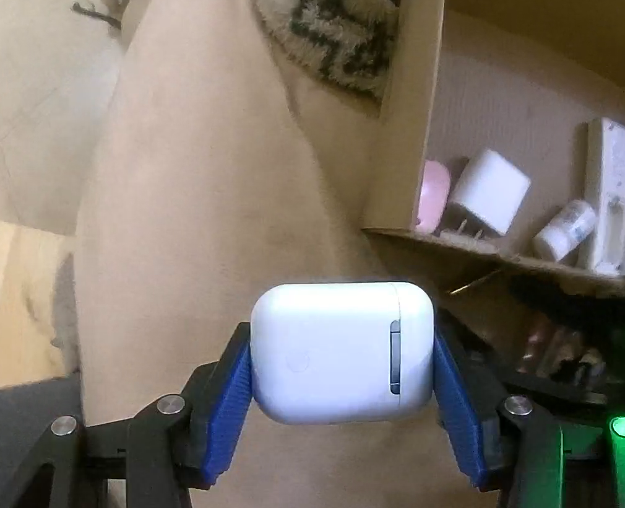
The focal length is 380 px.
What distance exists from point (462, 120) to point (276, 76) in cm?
12.9

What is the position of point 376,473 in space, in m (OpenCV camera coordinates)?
(0.035, 0.129, 0.194)

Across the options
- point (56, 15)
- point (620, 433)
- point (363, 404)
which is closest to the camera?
point (620, 433)

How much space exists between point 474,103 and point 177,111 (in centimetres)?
20.2

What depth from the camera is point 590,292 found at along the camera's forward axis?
0.674ft

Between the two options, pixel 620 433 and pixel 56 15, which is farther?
pixel 56 15

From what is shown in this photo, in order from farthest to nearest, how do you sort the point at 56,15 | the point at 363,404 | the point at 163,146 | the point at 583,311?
the point at 56,15 → the point at 163,146 → the point at 583,311 → the point at 363,404

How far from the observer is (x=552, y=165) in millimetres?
235

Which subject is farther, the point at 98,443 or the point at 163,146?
the point at 163,146

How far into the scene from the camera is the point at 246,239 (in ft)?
0.709

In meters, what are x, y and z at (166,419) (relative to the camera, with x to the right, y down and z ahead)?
(-0.032, 0.037, 0.074)

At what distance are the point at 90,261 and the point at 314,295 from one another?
0.562ft

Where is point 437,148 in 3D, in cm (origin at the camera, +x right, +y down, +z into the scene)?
(8.0, -6.8, 23.1)

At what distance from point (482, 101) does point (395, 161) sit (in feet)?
0.386

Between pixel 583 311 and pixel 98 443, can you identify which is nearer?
pixel 98 443

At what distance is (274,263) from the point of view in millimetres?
214

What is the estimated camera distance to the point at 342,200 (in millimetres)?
225

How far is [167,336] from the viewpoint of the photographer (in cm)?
20.1

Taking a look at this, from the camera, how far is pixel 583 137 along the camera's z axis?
9.25 inches

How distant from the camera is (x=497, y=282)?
0.225 metres

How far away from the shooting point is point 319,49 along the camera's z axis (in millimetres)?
224

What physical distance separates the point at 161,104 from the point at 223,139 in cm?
5.6

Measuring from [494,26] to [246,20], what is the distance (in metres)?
0.189
